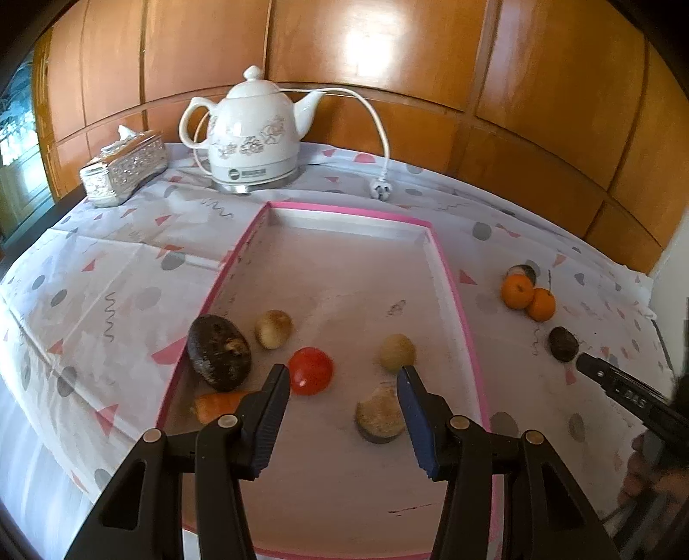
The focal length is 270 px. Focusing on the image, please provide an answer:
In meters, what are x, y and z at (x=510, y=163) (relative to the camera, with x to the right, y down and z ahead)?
(0.323, -0.262, 0.384)

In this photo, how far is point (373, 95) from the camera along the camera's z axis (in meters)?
0.366

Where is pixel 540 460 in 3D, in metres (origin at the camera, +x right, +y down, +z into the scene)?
(0.058, 0.047, 0.050)

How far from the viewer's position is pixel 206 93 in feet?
1.273

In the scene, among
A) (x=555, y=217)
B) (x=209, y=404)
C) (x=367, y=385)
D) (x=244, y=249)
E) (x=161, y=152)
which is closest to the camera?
(x=209, y=404)

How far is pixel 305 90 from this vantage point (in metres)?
0.373

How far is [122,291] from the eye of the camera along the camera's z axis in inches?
7.98

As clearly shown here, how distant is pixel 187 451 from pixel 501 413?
20.5 centimetres

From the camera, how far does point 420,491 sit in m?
0.123

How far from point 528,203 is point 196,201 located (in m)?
0.606

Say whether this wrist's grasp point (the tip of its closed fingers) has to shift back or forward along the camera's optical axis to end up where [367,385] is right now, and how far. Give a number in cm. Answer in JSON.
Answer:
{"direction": "forward", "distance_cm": 4.1}

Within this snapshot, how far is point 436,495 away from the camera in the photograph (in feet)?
0.396

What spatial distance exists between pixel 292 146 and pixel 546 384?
0.440m

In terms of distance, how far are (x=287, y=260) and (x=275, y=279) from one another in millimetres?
28

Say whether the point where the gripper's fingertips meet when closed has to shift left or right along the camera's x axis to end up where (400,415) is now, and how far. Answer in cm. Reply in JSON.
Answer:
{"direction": "right", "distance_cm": 3.3}

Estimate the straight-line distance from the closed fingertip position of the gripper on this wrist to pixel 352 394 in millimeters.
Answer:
45

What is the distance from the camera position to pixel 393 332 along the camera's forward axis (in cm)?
20.4

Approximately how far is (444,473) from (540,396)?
0.193 meters

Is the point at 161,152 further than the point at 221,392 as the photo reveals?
Yes

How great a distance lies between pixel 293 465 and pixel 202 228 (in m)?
0.270

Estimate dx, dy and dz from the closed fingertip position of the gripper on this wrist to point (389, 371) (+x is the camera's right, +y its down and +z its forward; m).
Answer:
(0.033, 0.015, 0.046)

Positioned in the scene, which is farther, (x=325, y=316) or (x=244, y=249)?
(x=244, y=249)

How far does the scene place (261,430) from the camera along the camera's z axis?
73 millimetres

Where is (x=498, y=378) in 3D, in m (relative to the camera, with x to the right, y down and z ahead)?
(0.132, 0.066, 0.188)

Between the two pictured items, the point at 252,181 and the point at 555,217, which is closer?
the point at 252,181

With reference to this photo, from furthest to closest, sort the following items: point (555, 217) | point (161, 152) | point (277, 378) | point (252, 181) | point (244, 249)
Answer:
point (555, 217) → point (161, 152) → point (252, 181) → point (244, 249) → point (277, 378)

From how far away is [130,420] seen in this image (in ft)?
0.409
